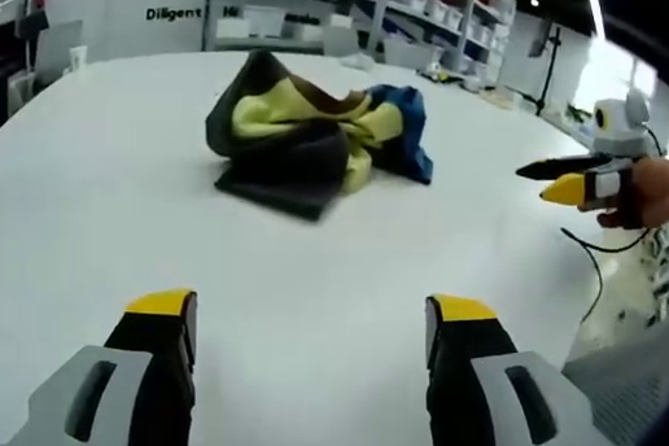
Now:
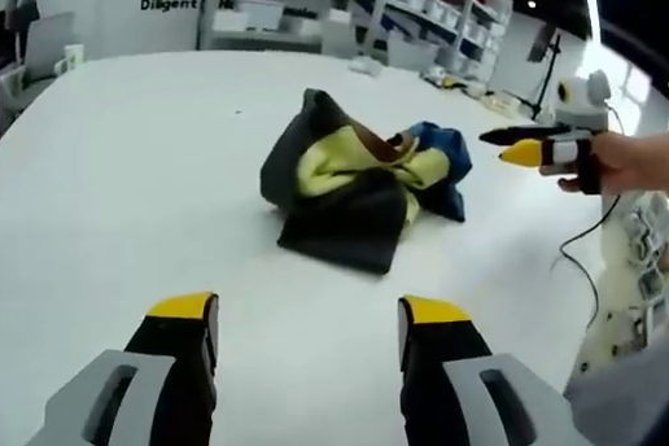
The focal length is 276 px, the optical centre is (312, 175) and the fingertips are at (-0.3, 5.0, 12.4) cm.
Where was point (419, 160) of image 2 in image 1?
[371, 115]
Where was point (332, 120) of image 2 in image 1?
[272, 73]
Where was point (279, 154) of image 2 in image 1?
[221, 105]
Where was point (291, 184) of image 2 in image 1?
[227, 129]
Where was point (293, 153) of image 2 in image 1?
[231, 101]
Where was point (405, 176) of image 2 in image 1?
[353, 131]
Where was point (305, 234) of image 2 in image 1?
[246, 180]
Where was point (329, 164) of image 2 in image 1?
[271, 114]
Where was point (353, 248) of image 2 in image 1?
[288, 192]
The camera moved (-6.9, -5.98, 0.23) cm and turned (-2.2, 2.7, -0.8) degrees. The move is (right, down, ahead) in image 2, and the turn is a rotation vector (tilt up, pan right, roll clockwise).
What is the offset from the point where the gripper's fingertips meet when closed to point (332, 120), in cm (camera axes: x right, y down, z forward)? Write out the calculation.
In image 1: (272, 73)
Lens distortion: small
With the camera's turn undone = (272, 73) rotated by (2.2, -2.7, 0.8) degrees = (259, 59)
Shift in x = 259 − 332 = -73 px
Pixels from centre = 259 − 312 = -53 px
Depth = (focal length × move right − pixels from centre × move ahead) ÷ shift = (276 × (-6.9) − (-53) × 0.23) ÷ (-73) = (-1904.4 − (-12.19)) ÷ (-73) = -1892.21 ÷ (-73) = 25.9 cm
Right of the camera ≈ 1.8 cm
Down from the camera ≈ -5.3 cm
Offset = (right, down, depth) − fingertips = (1.8, -5.3, 25.9) − (-0.3, 5.0, 12.4) = (2.1, -10.3, 13.5) cm
Between the fingers? no
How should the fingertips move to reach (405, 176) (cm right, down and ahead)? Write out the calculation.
In image 1: (353, 131)
Lens distortion: small
With the camera's turn undone = (353, 131) rotated by (2.2, -2.7, 0.8) degrees = (341, 121)
Shift in x = 341 − 405 = -64 px
Pixels from centre = 341 − 312 = 29 px
Depth = (focal length × move right − pixels from centre × move ahead) ÷ shift = (276 × (-6.9) − 29 × 0.23) ÷ (-64) = (-1904.4 − 6.67) ÷ (-64) = -1911.07 ÷ (-64) = 29.9 cm
Right of the camera ≈ 10.4 cm
Down from the camera ≈ 0.2 cm
Offset = (right, down, depth) − fingertips = (10.4, 0.2, 29.9) − (-0.3, 5.0, 12.4) = (10.7, -4.8, 17.5) cm
Between the fingers? no
